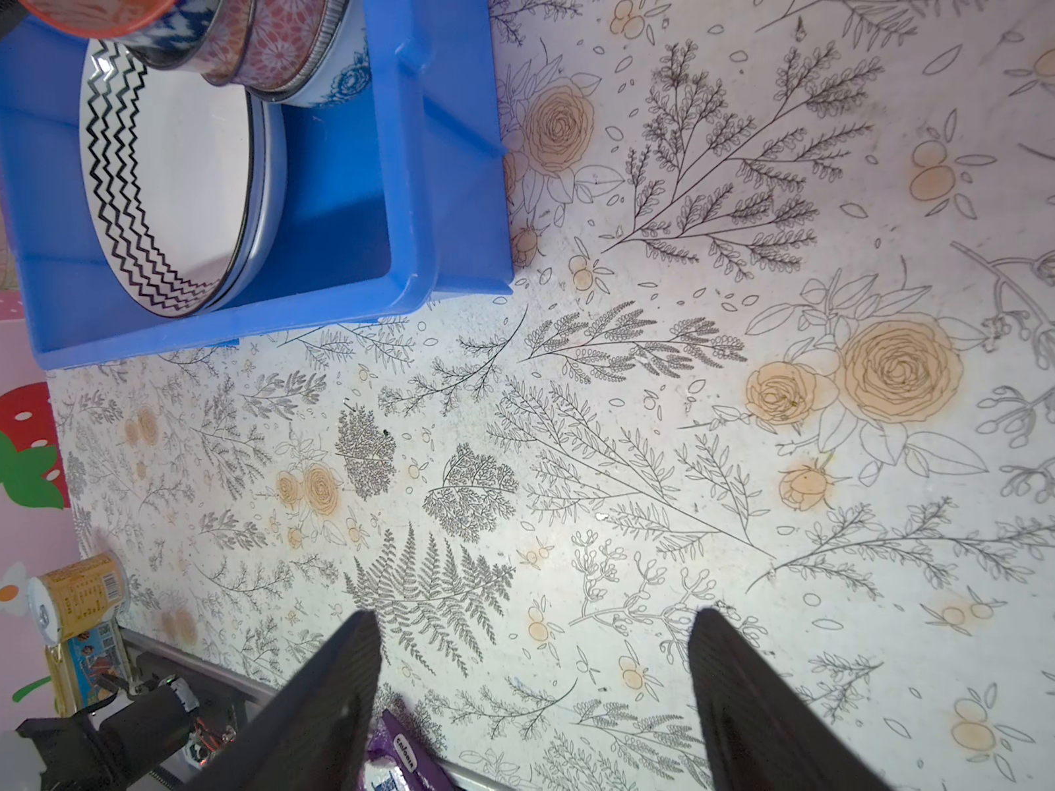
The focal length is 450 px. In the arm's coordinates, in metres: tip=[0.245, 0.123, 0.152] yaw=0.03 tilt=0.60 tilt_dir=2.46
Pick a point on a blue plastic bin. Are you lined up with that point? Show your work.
Blue plastic bin: pixel (394, 212)
Spot straight below the gripper: (663, 469)
Offset right in the image ≈ -0.074 m
Offset up in the image ≈ 0.102 m
Image right, in the arm's axes = (cos(yaw), sin(yaw)) = (cos(0.03), sin(0.03)) = (1.000, 0.030)
Image up, in the arm's axes = (-sin(yaw), cos(yaw)) = (-0.030, 1.000)
Move = offset right · image right + offset up · image up = -0.074 · (1.000, 0.030) + 0.102 · (-0.030, 1.000) = (-0.077, 0.100) m
New position = tip + move = (0.245, 0.123) + (-0.077, 0.100) = (0.168, 0.223) m
Distance to move = √((-0.077)² + 0.100²) = 0.126 m
Lined up (within 0.02 m)? 0.126 ≥ 0.02, so no
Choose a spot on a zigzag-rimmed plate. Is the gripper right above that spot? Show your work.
Zigzag-rimmed plate: pixel (170, 133)
Spot straight below the gripper: (663, 469)
Offset right in the image ≈ -0.363 m
Offset up in the image ≈ 0.210 m
Image right, in the arm's axes = (cos(yaw), sin(yaw)) = (cos(0.03), sin(0.03)) = (1.000, 0.030)
Image up, in the arm's axes = (-sin(yaw), cos(yaw)) = (-0.030, 1.000)
Move = offset right · image right + offset up · image up = -0.363 · (1.000, 0.030) + 0.210 · (-0.030, 1.000) = (-0.369, 0.199) m
New position = tip + move = (0.245, 0.123) + (-0.369, 0.199) = (-0.124, 0.322) m
Distance to move = √((-0.369)² + 0.199²) = 0.419 m
Lined up (within 0.02 m)? 0.419 ≥ 0.02, so no
